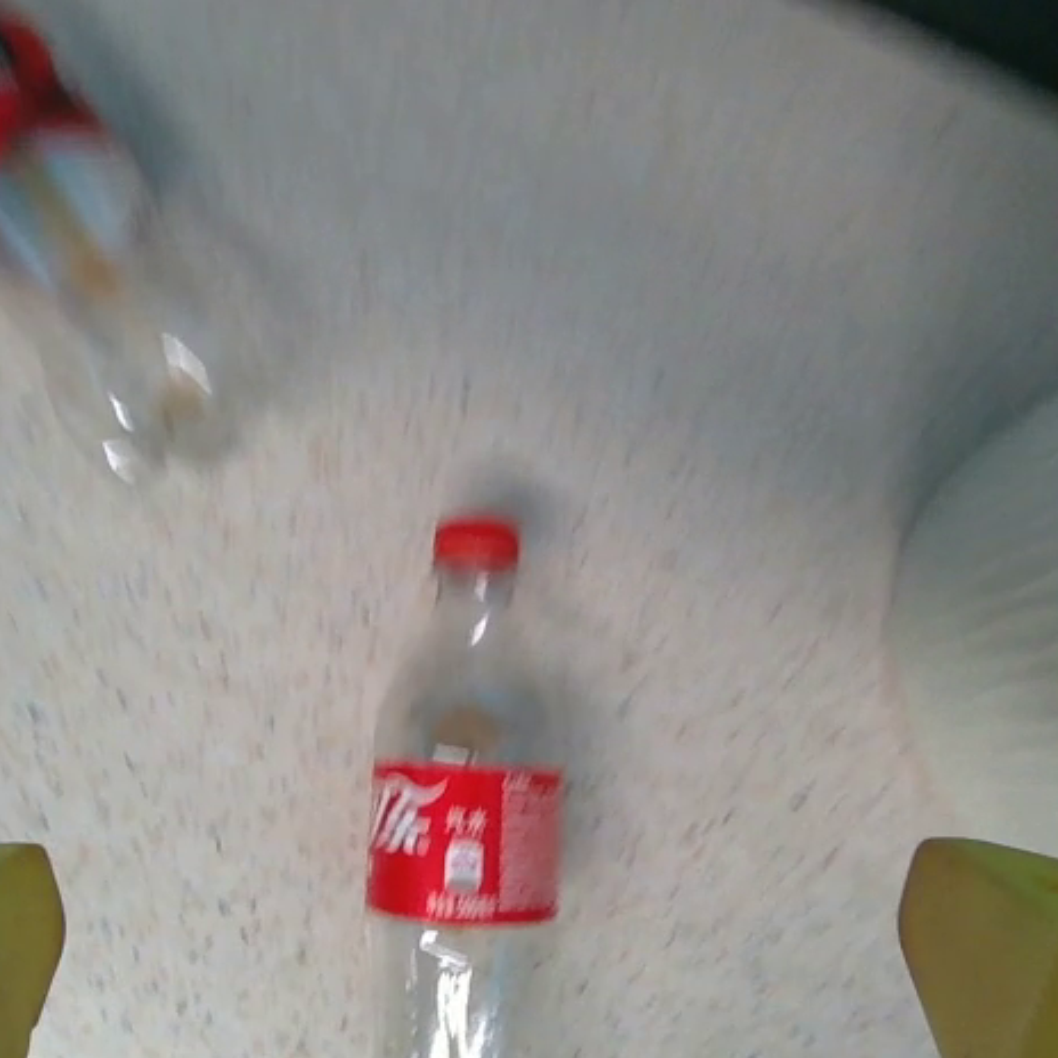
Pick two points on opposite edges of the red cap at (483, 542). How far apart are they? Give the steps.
Real span ≈ 3.0 cm
Endpoints: (434, 542), (518, 542)
Apparent span = 518 - 434 = 84 px
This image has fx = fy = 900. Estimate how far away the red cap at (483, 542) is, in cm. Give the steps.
Distance from the camera = focal length × real span / apparent span = 900 × 3.0 / 84 = 32.1 cm
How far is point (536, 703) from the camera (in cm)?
33.4
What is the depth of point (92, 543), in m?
0.33
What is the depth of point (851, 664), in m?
0.35
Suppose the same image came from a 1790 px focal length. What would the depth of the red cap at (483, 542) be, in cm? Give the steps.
Distance from the camera = focal length × real span / apparent span = 1790 × 3.0 / 84 = 63.9 cm
